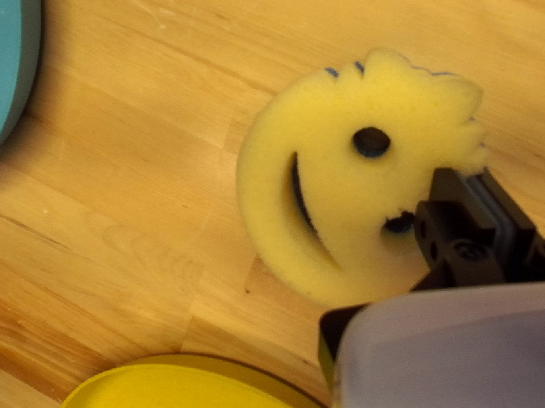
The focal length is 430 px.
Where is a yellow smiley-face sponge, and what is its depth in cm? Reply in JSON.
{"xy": [354, 194], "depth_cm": 16.4}
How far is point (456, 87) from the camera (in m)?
0.141
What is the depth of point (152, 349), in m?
0.275
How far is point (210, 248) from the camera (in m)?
0.236
